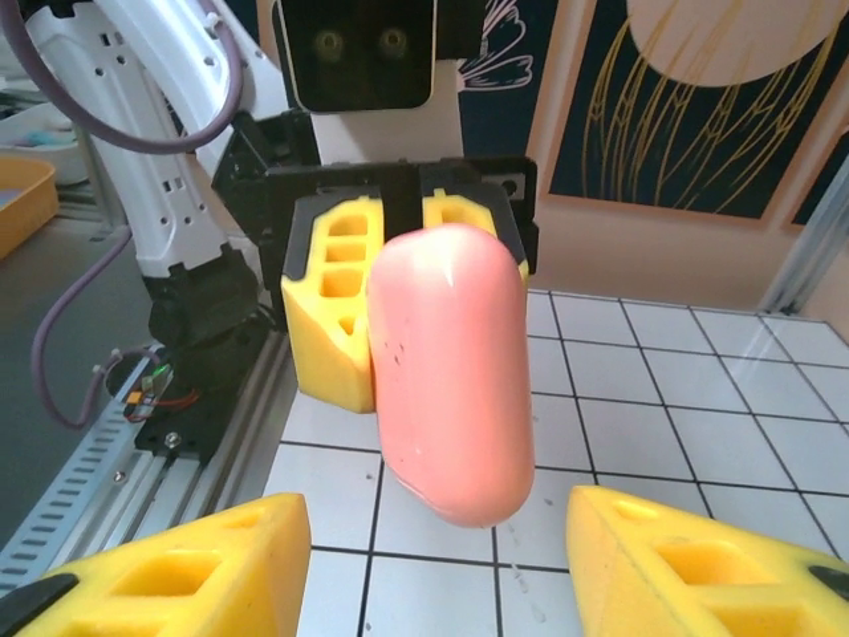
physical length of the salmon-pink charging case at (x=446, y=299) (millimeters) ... 55
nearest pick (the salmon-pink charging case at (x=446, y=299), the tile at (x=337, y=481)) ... salmon-pink charging case
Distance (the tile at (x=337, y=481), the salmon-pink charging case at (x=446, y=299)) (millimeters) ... 408
